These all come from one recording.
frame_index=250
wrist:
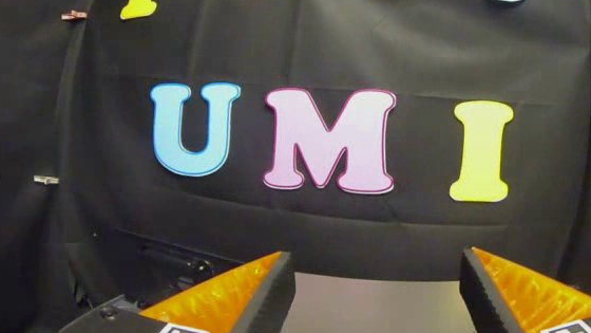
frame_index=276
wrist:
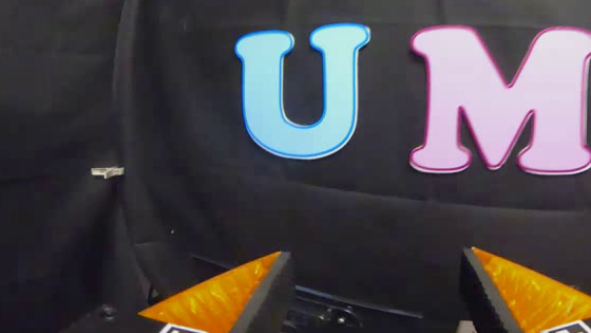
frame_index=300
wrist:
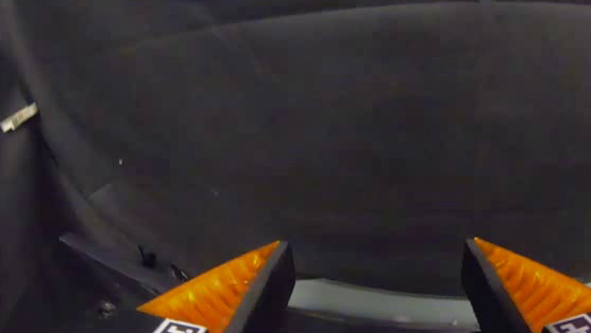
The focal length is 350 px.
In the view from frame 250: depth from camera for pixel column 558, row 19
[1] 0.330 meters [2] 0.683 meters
[2] 0.683 meters
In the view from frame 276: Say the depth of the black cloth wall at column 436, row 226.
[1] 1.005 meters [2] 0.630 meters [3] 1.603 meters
[2] 0.630 meters
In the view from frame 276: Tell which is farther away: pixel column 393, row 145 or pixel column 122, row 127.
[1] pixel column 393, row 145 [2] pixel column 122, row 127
[2] pixel column 122, row 127
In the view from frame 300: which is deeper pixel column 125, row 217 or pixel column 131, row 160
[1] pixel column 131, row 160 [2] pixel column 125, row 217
[2] pixel column 125, row 217
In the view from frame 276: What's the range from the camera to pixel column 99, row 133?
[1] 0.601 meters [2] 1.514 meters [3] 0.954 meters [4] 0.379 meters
[3] 0.954 meters
